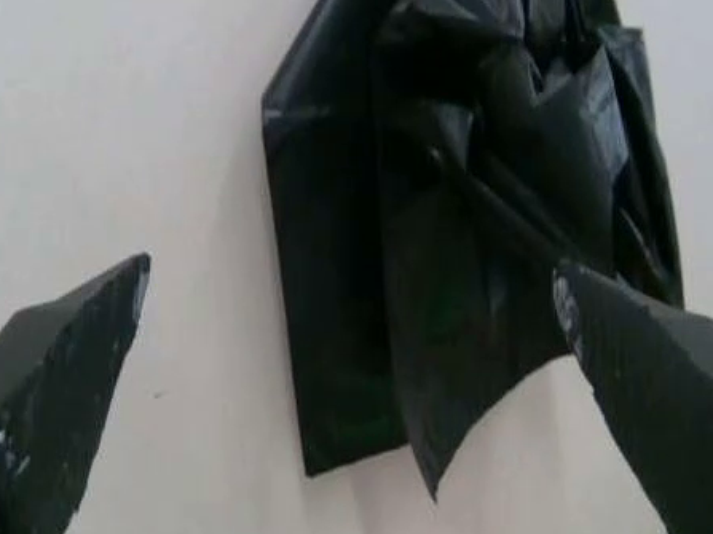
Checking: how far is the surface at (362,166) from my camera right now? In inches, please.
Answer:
16.1
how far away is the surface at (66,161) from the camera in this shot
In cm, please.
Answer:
34.7
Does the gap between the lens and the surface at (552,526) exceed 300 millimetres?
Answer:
Yes.
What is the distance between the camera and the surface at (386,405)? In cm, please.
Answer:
46.7
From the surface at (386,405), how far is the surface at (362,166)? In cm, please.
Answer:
16.5
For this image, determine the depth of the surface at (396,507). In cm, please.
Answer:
56.3
